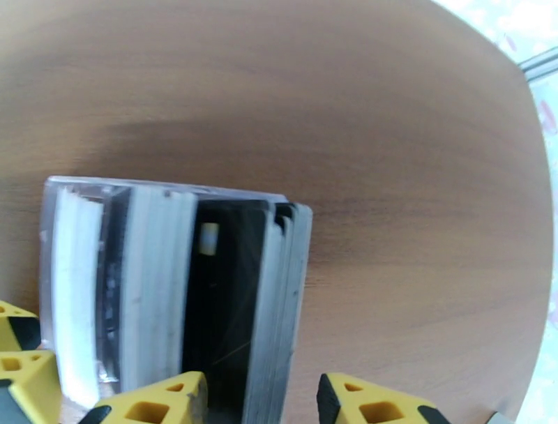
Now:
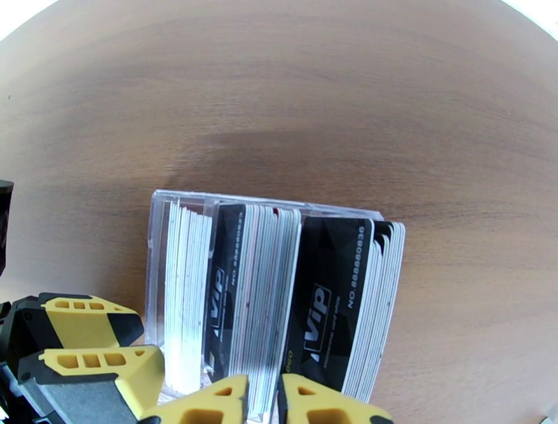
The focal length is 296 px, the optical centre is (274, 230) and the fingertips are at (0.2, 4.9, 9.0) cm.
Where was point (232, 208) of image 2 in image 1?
[124, 192]
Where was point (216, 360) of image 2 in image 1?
[115, 366]
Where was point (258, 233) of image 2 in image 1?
[146, 218]
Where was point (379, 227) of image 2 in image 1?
[280, 209]
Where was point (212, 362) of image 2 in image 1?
[110, 369]
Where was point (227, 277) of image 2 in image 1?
[118, 271]
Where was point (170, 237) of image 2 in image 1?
[58, 226]
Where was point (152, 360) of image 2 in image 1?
[48, 365]
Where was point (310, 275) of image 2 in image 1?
[210, 268]
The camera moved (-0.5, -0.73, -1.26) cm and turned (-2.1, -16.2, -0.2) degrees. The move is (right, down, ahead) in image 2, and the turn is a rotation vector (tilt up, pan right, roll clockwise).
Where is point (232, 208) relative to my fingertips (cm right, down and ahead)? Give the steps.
In image 1: (124, 192)
Lens distortion: too large to triangulate
Depth by eye ≈ 11.0 cm
Right of the camera = (x - centre x) · depth / focal length = (232 - 274) · 11.0 / 296 = -1.6 cm
Down from the camera = (y - centre y) · depth / focal length = (208 - 230) · 11.0 / 296 = -0.8 cm
From the fingertips = (right, down, depth) - fingertips = (-1.6, -0.8, 11.0) - (0.2, 4.9, 9.0) = (-1.8, -5.7, 2.0) cm
If I closed now, would that point be between the fingertips? no
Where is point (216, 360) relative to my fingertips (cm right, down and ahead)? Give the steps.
In image 1: (115, 366)
Lens distortion: too large to triangulate
Depth by eye ≈ 11.1 cm
Right of the camera ≈ -2.4 cm
Down from the camera ≈ 5.3 cm
From the fingertips = (right, down, depth) - fingertips = (-2.4, 5.3, 11.1) - (0.2, 4.9, 9.0) = (-2.6, 0.4, 2.1) cm
If I closed now, would that point be between the fingertips? no
